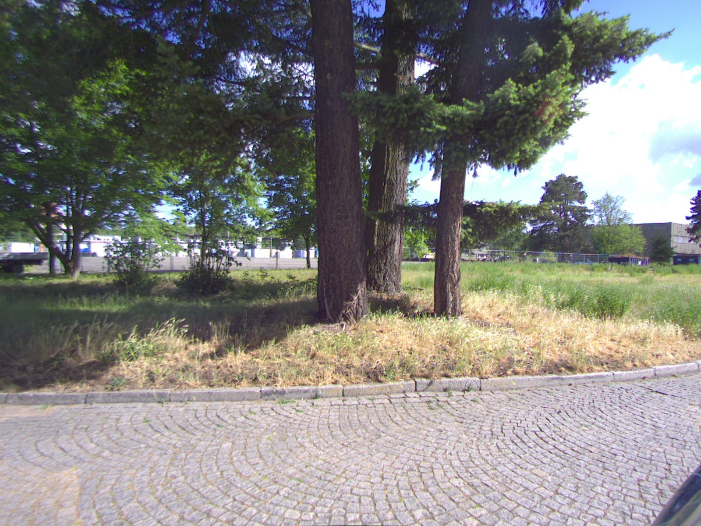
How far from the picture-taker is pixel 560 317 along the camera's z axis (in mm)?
8966

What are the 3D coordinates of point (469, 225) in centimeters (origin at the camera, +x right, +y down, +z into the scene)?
(219, -67, 794)

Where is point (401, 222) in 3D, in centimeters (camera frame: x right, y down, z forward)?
(101, -76, 850)

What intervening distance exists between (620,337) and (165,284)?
1291 centimetres

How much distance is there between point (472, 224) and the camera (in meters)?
7.96

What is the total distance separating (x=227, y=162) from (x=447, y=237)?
3.76 m

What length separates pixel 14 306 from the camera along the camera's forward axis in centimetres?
973

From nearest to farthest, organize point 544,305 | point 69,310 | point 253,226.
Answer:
point 69,310, point 544,305, point 253,226

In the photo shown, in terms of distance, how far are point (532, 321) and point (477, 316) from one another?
3.06 feet

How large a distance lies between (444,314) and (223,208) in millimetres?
20896

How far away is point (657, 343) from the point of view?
22.9 feet

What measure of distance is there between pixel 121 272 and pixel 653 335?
48.3ft

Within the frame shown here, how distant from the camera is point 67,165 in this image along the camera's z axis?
15.9 meters

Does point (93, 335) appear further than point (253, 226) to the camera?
No

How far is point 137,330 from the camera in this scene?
6.20 m

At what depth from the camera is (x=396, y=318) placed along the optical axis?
24.3ft

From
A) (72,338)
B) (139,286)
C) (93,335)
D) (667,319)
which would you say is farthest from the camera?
(139,286)

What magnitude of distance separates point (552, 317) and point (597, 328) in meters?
1.01

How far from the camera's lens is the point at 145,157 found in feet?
20.5

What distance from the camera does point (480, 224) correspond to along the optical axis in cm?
800

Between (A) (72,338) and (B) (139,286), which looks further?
(B) (139,286)

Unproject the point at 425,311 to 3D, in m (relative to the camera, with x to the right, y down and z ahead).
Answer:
(1.32, 0.82, 7.66)

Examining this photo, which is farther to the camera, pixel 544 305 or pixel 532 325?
pixel 544 305
